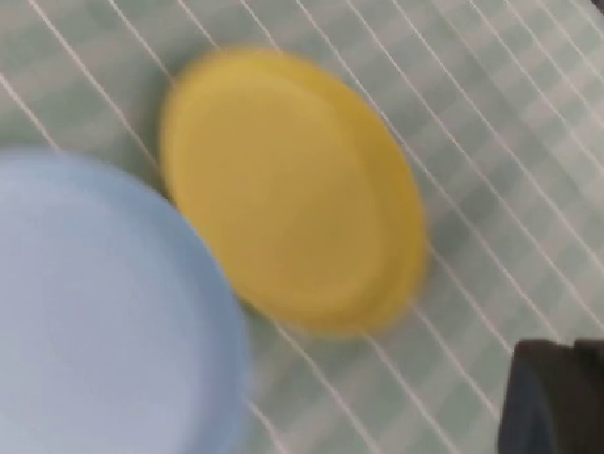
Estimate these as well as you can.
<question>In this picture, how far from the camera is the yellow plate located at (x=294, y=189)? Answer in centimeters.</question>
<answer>48.6 centimeters</answer>
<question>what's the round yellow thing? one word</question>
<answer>Plate</answer>
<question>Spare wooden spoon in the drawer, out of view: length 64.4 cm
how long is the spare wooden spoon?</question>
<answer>64.4 cm</answer>
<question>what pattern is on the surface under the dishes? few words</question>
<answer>Pale grid lines on grey-green</answer>
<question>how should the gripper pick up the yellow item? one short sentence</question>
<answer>Pinch it gently by the rim on the side away from the blue dish.</answer>
